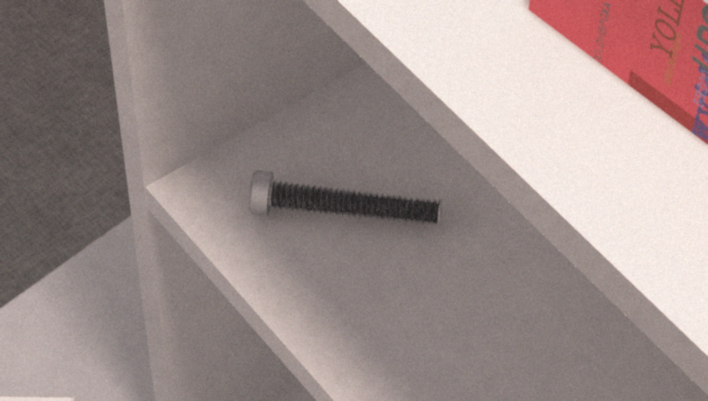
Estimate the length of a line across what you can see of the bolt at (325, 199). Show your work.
True size: about 6.6 cm
Opposite edges: (250, 191), (441, 212)
Size in the image = sqrt((441 - 250)^2 + (212 - 191)^2) = 192 px
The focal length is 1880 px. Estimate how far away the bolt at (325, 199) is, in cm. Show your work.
Depth = focal length * true size / size in the image = 1880 * 6.6 / 192 = 64.6 cm
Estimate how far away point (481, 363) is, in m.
0.617
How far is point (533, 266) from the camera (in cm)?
64.2
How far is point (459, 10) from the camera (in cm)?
46.1
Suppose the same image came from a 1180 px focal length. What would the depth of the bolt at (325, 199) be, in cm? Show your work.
Depth = focal length * true size / size in the image = 1180 * 6.6 / 192 = 40.6 cm
